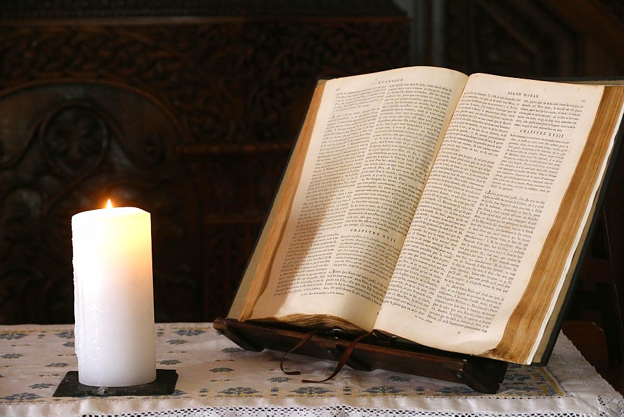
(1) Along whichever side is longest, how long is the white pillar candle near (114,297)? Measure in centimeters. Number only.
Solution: 19.6
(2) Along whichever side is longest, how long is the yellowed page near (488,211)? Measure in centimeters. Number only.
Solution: 32.4
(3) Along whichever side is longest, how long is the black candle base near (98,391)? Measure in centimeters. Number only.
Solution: 13.5
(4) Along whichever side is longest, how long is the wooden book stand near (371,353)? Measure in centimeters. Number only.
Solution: 33.0
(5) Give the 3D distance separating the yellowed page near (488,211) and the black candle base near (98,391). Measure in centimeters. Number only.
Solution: 47.6
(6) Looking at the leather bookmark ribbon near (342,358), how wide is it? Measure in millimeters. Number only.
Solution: 8
